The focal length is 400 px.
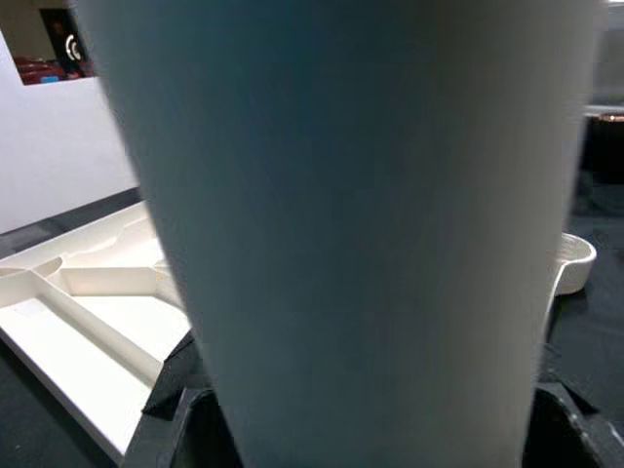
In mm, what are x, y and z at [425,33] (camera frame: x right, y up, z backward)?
(11, 19, -37)

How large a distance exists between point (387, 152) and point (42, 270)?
1.494ft

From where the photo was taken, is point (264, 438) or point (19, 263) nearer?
point (264, 438)

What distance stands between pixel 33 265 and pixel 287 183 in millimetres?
459

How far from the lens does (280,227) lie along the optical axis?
46mm

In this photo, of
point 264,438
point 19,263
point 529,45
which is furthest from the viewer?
point 19,263

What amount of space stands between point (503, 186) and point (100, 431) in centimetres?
27.9

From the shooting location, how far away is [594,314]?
12.90 inches

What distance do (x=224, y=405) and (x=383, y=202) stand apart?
0.043 metres

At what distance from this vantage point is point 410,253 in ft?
0.150

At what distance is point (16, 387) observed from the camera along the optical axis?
293mm

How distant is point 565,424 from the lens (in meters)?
0.061

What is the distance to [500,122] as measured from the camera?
4.1cm

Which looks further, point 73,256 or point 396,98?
point 73,256

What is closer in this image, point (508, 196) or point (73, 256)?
point (508, 196)

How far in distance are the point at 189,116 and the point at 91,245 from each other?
48.1 cm

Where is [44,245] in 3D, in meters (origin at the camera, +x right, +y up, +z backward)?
(-0.294, -0.016, -0.430)

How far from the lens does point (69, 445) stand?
0.817 ft

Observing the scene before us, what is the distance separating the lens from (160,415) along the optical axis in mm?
62

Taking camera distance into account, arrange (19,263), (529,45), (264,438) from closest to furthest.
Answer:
(529,45)
(264,438)
(19,263)

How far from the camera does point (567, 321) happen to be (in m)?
0.323

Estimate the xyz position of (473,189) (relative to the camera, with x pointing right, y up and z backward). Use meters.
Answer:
(0.017, 0.004, -0.043)

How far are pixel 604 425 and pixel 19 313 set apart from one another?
424mm
